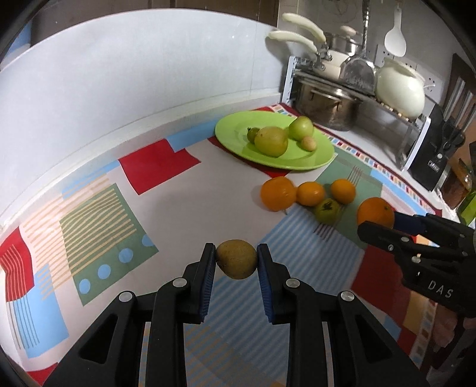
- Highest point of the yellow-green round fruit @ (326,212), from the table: 2.4 cm.
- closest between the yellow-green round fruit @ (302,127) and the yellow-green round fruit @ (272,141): The yellow-green round fruit @ (272,141).
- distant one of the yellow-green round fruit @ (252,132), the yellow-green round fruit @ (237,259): The yellow-green round fruit @ (252,132).
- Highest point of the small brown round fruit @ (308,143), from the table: 2.8 cm.
